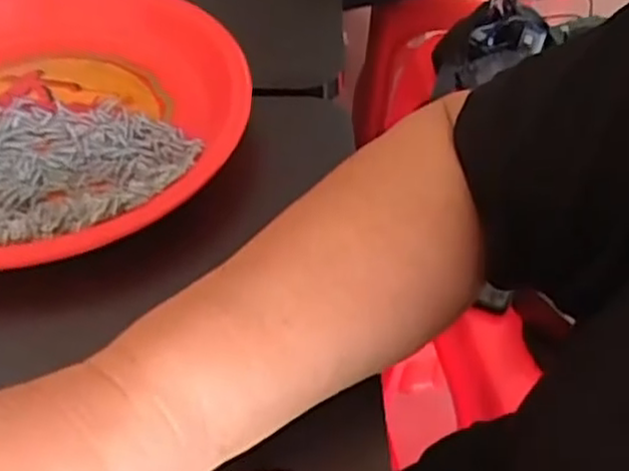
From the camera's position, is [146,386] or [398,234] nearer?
[146,386]

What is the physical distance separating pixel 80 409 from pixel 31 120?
0.274m

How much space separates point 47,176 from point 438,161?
212 millimetres

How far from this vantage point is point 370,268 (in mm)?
284

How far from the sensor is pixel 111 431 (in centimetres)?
20.1

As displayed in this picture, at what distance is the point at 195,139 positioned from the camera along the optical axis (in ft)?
1.395

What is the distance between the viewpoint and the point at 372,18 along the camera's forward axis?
3.859ft

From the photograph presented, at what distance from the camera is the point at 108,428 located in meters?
0.201

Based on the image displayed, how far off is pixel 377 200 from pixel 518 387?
390 mm

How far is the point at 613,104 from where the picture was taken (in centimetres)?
25.8

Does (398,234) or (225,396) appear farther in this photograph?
(398,234)

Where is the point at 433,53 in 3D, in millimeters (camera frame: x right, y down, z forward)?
(163, -248, 979)

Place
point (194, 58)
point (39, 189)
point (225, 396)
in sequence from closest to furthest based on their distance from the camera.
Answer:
point (225, 396) < point (39, 189) < point (194, 58)

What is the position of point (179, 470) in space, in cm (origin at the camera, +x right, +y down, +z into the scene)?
(-3.9, 6.8, 22.2)

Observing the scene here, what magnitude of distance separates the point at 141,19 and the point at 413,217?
0.871 ft

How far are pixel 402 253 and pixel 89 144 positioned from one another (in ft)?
0.686

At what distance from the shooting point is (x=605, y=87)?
0.262 metres

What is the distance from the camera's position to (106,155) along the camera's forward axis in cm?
41.4

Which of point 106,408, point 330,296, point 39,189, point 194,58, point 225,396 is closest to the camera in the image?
point 106,408

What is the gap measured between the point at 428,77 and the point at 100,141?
665 millimetres

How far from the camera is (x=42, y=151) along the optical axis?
41.6cm

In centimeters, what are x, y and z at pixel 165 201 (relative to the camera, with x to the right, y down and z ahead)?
(-7.3, -1.7, 37.2)
